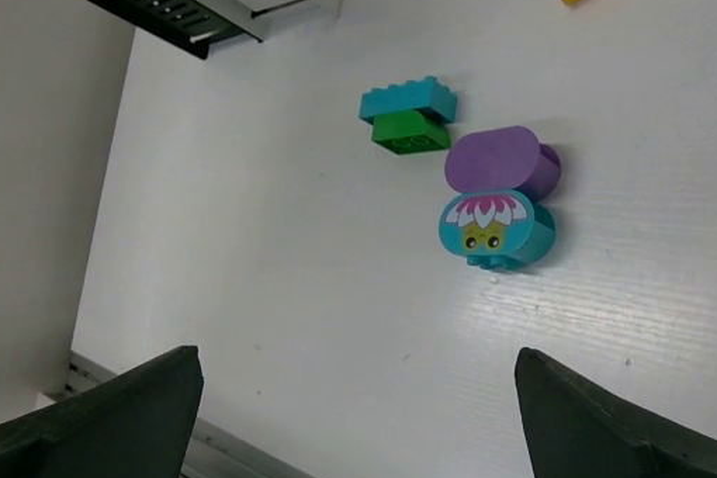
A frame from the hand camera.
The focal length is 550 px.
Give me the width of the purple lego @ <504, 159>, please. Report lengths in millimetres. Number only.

37

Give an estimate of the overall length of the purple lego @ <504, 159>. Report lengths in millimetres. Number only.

68

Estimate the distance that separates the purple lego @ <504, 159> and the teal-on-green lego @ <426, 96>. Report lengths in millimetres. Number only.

80

